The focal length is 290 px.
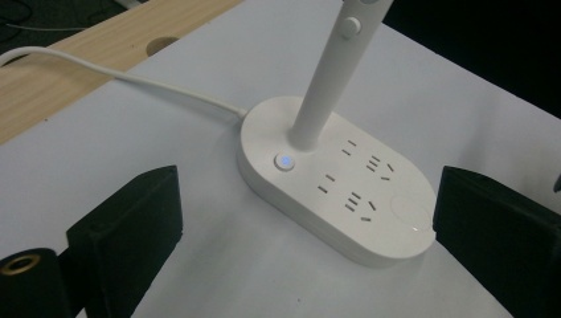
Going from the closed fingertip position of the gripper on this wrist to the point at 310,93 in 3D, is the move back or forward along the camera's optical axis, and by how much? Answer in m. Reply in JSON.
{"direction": "forward", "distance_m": 0.077}

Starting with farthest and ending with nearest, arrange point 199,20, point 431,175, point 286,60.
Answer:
point 199,20
point 286,60
point 431,175

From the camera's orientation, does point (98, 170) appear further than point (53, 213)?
Yes

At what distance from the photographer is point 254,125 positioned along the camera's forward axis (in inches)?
9.40

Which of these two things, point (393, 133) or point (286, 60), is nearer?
point (393, 133)

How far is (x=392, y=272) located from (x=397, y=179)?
7.5 cm

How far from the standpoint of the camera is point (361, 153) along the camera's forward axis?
0.246 m

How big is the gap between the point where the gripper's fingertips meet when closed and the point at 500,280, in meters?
0.066

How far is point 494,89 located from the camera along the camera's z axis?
39.1 cm

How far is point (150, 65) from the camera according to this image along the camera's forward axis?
28.7 cm

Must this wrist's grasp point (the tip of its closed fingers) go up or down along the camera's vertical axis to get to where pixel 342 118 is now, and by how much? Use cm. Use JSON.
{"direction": "up", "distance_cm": 4.5}

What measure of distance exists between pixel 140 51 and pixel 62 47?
7.7 centimetres

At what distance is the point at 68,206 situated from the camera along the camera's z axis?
20.4cm

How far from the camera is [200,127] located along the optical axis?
0.261 meters

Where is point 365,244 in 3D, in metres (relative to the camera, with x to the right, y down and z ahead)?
(0.061, 0.061, 0.204)

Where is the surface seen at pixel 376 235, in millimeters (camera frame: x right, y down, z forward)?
(70, 55, 209)

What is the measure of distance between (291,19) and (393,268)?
1.040 ft

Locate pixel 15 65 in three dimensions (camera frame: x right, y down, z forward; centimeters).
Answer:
(-26.0, -9.2, 28.0)

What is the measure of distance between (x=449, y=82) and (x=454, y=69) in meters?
0.035

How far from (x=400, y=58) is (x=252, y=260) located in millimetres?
324

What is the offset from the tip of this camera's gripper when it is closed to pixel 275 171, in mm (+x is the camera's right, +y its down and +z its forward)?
(-13, 2, 107)

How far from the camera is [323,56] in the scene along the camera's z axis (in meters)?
0.168

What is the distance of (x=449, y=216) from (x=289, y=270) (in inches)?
5.90

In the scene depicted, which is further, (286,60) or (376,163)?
(286,60)

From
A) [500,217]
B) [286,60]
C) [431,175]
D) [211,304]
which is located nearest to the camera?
[500,217]

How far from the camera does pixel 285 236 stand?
22.5 centimetres

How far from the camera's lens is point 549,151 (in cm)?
34.8
